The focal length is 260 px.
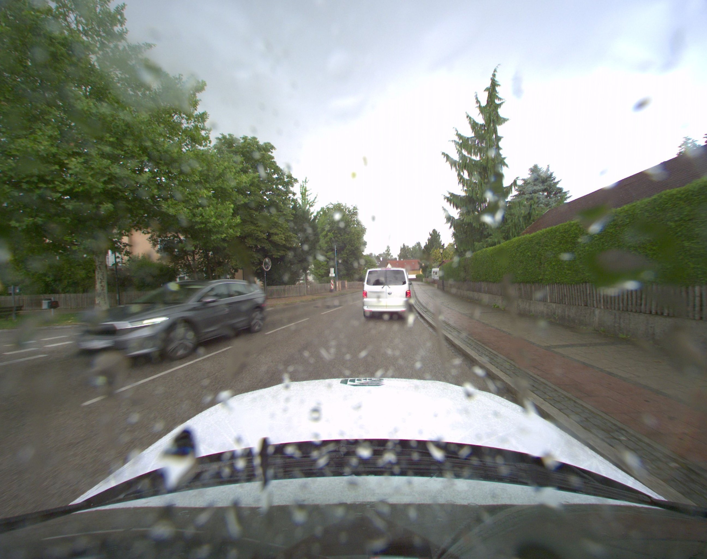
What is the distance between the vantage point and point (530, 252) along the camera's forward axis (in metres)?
8.40

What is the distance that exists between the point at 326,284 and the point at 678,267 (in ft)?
91.0

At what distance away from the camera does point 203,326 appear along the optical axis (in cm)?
598

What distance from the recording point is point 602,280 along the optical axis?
5836 mm

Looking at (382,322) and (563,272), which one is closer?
(563,272)

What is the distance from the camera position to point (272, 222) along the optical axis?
17748 millimetres

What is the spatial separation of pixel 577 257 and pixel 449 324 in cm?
353

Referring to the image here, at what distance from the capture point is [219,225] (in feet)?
40.0

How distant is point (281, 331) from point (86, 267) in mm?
19702

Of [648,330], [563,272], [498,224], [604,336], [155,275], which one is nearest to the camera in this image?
[648,330]

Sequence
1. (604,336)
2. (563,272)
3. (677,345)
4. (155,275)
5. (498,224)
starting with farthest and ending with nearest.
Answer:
(155,275), (498,224), (563,272), (604,336), (677,345)

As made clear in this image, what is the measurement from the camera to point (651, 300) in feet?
15.9

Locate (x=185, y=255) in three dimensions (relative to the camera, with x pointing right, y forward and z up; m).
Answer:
(-10.29, 15.71, 1.34)

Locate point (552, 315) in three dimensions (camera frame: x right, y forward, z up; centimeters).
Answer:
(550, 749, -106)

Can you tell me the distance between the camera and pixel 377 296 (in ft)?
31.9

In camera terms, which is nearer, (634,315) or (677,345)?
(677,345)

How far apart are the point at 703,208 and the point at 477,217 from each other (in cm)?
1173

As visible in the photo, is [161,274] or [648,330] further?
[161,274]

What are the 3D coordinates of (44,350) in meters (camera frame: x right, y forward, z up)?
(-7.49, 6.31, -1.70)

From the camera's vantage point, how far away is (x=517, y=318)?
7990mm

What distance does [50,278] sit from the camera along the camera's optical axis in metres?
15.0

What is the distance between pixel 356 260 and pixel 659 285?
41547mm

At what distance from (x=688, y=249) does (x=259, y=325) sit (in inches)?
369
